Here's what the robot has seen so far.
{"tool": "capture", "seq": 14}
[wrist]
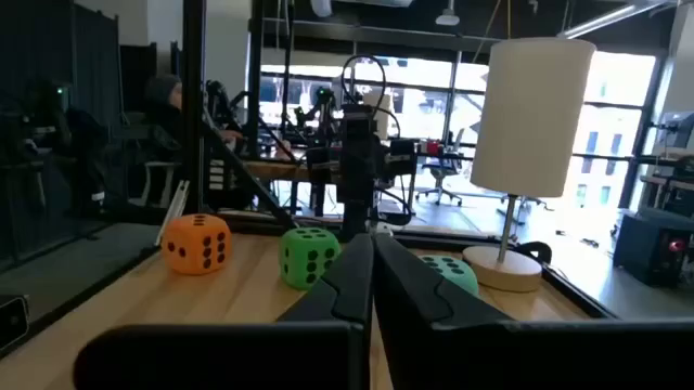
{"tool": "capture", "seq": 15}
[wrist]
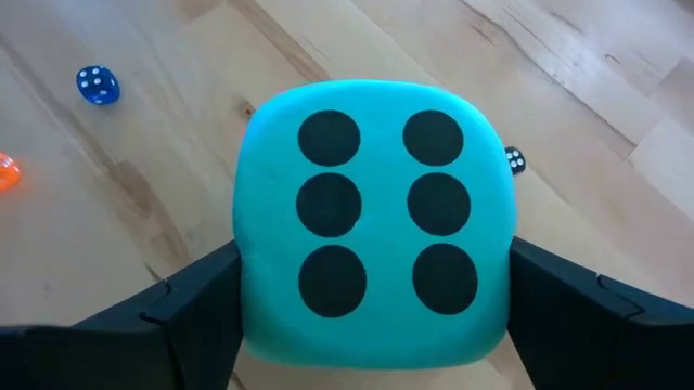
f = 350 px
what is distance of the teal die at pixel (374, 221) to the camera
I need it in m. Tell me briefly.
Somewhere near 0.091 m.
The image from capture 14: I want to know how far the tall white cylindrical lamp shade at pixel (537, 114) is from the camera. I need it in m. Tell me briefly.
The tall white cylindrical lamp shade at pixel (537, 114) sits about 0.539 m away.
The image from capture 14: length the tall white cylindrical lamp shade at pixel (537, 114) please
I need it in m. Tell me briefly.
Roughly 0.238 m.
